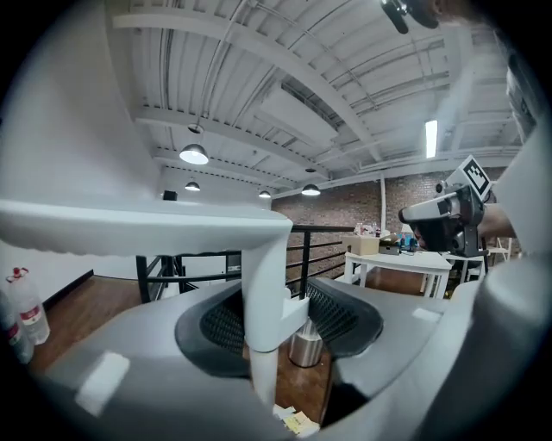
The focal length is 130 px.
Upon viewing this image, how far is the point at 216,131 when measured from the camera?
2247 mm

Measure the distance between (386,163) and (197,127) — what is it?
4.103 m

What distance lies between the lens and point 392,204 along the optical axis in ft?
9.116

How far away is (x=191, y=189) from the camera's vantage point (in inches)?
156.14

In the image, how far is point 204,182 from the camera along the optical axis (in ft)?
16.919

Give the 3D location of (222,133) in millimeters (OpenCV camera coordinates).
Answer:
(-1104, -1740, 2311)

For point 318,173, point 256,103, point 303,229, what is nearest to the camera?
point 303,229

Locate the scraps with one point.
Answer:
(297, 422)

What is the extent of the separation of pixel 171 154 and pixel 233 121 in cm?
249.9

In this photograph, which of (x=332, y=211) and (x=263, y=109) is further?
(x=332, y=211)

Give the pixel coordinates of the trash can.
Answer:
[304, 349]

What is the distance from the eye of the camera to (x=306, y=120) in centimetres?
181.7

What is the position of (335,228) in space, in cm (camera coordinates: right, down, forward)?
(82.9, 16.3, 168.6)

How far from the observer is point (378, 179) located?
3.102 m

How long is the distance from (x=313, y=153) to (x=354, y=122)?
168.0 cm

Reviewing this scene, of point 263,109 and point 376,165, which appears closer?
point 263,109

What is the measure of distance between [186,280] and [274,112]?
234.2 centimetres

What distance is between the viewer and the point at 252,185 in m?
6.495

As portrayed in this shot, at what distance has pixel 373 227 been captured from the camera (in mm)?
1587
